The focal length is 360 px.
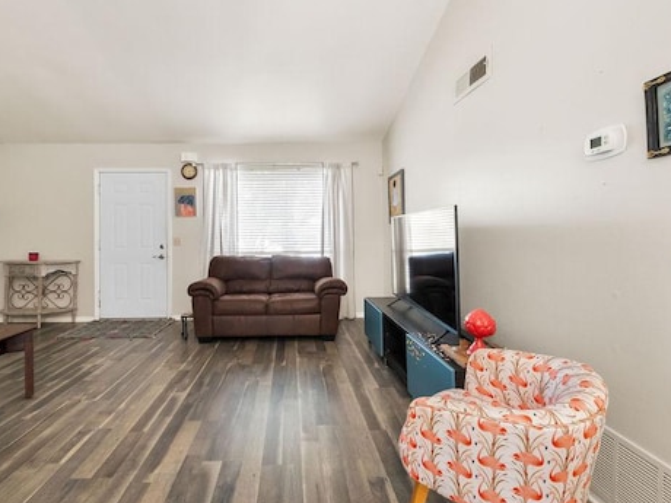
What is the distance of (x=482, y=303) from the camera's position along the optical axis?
244cm

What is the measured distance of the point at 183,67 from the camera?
311 centimetres

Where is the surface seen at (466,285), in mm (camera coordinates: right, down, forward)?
(875, 222, 2642)

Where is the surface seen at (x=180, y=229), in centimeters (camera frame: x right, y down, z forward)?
(-210, -30, 453)

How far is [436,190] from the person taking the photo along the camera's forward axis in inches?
122

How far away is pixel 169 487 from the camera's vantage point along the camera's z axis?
4.98 feet

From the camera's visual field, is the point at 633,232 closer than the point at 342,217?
Yes

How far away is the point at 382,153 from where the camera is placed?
4843 mm

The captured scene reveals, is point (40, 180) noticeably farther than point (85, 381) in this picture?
Yes

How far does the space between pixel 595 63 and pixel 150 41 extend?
3048mm

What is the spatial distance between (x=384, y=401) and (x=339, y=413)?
0.34 m

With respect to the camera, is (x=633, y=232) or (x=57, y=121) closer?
(x=633, y=232)

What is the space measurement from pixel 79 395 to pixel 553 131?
10.5ft

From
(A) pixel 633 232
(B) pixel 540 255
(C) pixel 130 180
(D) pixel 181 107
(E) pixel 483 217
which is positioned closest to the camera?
(A) pixel 633 232

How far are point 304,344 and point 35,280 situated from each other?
11.5 feet

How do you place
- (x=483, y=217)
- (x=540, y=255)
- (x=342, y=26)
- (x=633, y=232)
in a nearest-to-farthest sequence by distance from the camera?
(x=633, y=232) → (x=540, y=255) → (x=483, y=217) → (x=342, y=26)

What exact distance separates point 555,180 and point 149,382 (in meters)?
2.86

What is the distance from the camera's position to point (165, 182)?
14.8ft

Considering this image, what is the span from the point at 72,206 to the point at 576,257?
5.27m

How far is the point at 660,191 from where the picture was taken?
1309mm

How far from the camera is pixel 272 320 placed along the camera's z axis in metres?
3.72

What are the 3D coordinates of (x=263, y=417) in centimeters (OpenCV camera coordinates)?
(-45, 100, 216)

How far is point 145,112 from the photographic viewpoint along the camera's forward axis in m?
3.74
